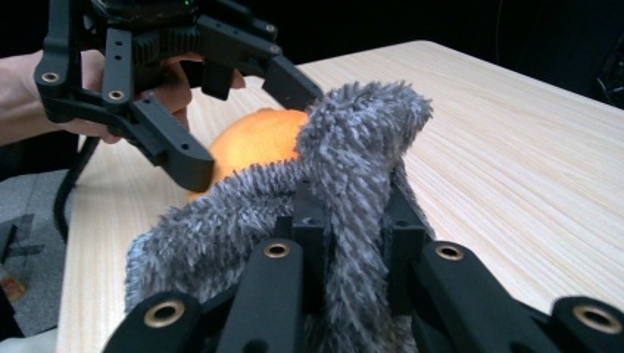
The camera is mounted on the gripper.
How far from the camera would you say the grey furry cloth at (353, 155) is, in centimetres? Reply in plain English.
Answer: The depth is 8.2 cm.
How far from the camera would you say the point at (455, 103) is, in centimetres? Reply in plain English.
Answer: The depth is 42.0 cm.
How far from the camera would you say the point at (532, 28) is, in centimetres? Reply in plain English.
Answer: The depth is 128.4 cm.
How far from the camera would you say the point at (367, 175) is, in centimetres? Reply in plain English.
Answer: The depth is 8.0 cm.
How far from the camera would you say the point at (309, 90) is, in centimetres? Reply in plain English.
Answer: The depth is 18.3 cm.
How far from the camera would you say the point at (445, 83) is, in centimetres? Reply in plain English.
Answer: The depth is 47.1 cm.
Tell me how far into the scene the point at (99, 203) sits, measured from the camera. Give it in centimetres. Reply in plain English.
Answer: The depth is 29.0 cm.
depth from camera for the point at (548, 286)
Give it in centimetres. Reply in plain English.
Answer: It's about 21.1 cm away.
